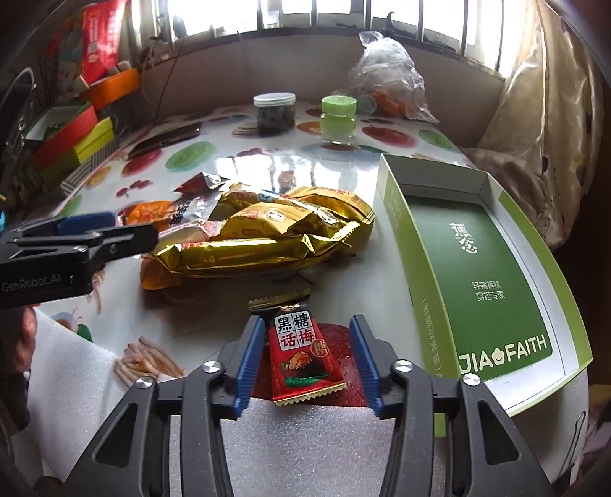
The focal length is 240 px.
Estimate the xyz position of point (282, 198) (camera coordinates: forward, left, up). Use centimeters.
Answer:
(18.2, 1.7, 4.9)

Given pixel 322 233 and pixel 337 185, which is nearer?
pixel 322 233

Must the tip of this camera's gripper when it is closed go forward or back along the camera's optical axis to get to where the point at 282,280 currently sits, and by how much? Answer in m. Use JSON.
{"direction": "forward", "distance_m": 0.035}

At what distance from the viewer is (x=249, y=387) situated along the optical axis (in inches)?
3.12

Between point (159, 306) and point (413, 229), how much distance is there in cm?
18.9

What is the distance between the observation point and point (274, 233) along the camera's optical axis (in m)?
0.146

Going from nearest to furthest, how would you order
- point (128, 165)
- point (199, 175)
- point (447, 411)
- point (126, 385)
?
point (447, 411)
point (126, 385)
point (199, 175)
point (128, 165)

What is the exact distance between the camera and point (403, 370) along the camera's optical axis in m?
0.072

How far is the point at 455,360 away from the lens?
0.084 metres

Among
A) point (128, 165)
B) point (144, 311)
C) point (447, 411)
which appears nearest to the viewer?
point (447, 411)

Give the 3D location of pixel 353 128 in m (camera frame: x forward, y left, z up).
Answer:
(0.305, -0.072, 0.196)

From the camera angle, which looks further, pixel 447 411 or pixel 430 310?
pixel 430 310

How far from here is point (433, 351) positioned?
0.355 feet

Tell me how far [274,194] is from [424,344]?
0.156m

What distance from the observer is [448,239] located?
0.182 m

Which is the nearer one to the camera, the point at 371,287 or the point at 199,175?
the point at 371,287

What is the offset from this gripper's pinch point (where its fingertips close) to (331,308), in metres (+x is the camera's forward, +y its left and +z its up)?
(0.020, -0.016, 0.006)

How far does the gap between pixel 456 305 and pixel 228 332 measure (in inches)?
6.11

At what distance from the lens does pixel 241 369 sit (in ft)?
0.254

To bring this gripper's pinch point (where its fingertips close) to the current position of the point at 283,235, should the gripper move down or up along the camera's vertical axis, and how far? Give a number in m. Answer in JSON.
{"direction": "up", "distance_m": 0.052}

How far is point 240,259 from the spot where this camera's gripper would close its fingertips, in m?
0.056

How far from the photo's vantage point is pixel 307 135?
1.096ft

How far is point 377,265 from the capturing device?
0.556ft

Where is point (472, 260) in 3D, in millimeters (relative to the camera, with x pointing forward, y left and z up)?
(164, -143, -1)

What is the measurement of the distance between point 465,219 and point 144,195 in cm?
37.7

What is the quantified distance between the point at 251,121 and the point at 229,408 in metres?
0.472

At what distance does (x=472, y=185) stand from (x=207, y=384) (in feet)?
1.034
